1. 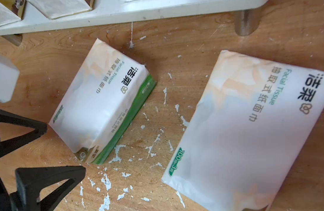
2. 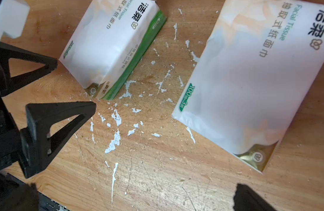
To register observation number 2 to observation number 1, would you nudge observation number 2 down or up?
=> Down
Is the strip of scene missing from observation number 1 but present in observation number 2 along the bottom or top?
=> Bottom
